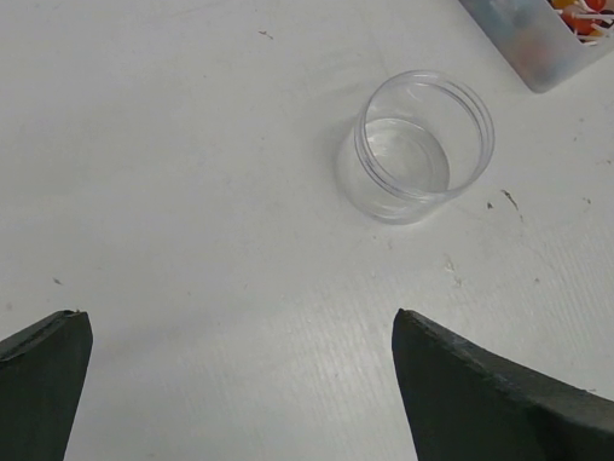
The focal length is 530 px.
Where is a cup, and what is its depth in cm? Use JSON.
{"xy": [416, 150], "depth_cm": 37.7}
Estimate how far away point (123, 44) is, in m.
0.393
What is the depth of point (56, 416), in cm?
12.3
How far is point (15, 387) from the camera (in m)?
0.101
